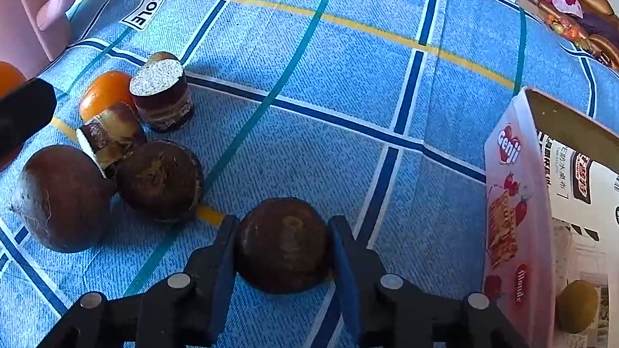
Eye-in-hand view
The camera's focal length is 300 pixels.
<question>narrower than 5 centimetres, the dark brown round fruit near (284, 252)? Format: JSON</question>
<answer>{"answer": true}</answer>
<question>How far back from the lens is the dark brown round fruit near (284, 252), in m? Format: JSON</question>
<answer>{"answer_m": 0.098}</answer>
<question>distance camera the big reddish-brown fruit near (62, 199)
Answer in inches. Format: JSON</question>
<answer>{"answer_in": 3.6}</answer>
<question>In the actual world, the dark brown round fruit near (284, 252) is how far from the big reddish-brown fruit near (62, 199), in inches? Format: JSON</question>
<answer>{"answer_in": 3.4}</answer>
